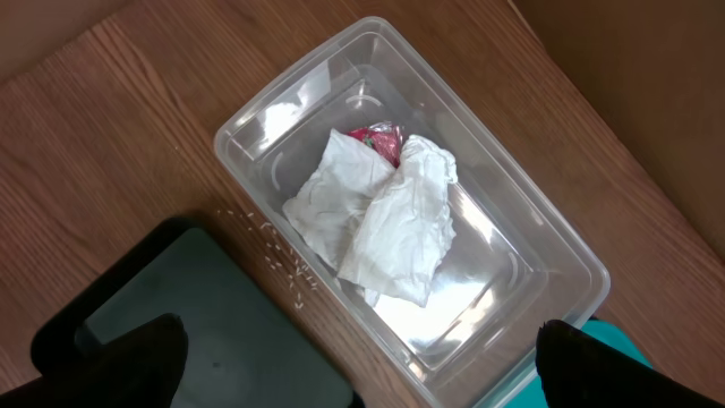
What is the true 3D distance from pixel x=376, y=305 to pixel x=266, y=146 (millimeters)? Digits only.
203
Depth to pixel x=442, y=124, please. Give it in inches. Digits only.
14.9
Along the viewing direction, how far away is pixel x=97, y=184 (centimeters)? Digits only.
38.2
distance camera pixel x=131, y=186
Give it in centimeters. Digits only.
38.5
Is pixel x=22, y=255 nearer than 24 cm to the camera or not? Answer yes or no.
No
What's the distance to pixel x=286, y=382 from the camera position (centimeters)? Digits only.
37.5
